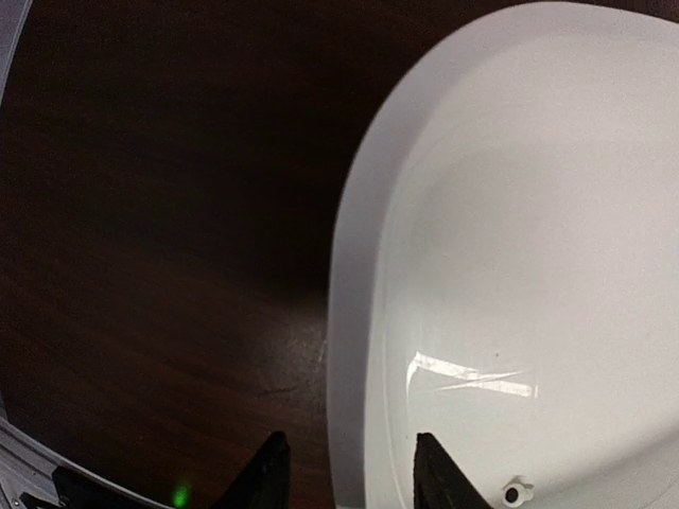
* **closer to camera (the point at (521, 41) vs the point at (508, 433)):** point at (521, 41)
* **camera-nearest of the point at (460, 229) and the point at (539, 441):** point at (460, 229)
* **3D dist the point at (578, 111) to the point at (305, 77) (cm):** 12.2
